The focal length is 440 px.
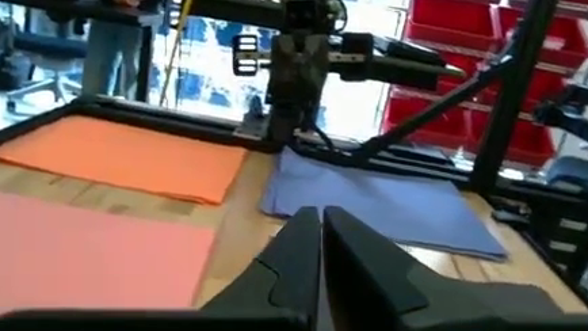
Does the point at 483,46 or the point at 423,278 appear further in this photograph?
the point at 483,46

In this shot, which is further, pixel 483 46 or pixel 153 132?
pixel 483 46

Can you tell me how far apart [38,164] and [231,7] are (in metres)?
0.628

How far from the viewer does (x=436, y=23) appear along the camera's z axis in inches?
116.76

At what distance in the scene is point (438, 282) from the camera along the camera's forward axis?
69 millimetres

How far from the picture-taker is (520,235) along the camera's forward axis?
62.0cm

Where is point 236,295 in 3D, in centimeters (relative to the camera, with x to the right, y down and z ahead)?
(-0.8, 1.8, 6.3)

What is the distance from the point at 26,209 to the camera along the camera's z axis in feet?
1.354

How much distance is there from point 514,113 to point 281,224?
458 mm

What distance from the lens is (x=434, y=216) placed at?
23.94 inches

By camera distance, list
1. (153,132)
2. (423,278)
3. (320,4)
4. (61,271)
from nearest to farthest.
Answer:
(423,278) → (61,271) → (320,4) → (153,132)

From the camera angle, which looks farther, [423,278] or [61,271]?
[61,271]

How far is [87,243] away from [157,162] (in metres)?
0.226

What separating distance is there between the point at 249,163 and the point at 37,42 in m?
2.902

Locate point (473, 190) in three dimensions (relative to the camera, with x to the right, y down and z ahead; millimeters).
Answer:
(311, 43, 772)

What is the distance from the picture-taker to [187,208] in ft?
1.620

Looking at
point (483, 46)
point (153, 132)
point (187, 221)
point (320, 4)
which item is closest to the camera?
point (187, 221)

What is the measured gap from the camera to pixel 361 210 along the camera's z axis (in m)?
0.584

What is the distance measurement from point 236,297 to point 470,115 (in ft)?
10.432

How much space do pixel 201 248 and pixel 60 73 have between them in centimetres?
306.5

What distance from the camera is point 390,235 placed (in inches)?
20.94

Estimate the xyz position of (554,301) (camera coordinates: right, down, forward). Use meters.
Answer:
(0.264, 0.138, 0.453)

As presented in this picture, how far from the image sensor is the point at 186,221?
1.511 feet
